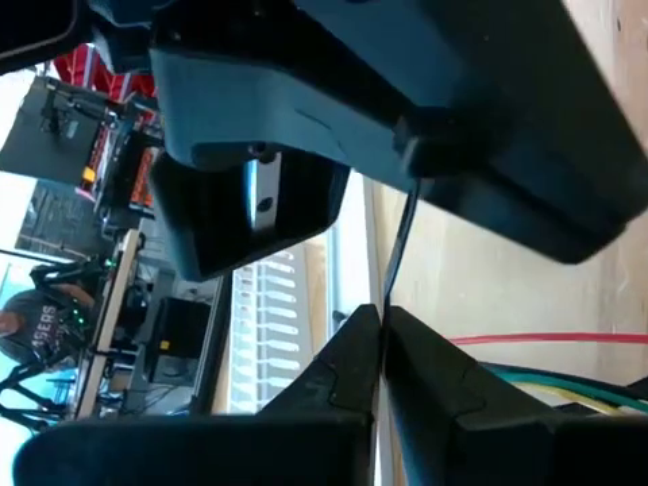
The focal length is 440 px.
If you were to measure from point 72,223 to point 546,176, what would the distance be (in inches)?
127.91

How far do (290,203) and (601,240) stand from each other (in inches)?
4.03

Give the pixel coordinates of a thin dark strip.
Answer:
(392, 270)

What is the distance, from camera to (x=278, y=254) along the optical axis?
0.389 metres

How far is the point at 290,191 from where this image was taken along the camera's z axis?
5.81 inches

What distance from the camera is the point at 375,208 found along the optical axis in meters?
0.320

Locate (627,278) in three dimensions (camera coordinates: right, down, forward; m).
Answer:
(0.112, 0.013, 0.156)

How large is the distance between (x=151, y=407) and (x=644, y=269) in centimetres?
205.3

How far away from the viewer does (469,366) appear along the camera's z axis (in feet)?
0.233

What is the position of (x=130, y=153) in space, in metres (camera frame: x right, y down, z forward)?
(-0.887, -0.412, 2.038)

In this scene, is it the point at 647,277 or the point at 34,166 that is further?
the point at 34,166

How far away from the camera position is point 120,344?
5.936 ft

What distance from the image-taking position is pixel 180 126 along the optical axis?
0.308ft

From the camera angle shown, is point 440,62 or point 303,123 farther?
point 303,123

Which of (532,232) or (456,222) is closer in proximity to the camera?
(532,232)

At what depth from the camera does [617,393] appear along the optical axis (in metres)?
0.148

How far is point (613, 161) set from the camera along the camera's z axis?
0.059 m

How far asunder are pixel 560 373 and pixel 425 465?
0.126 m
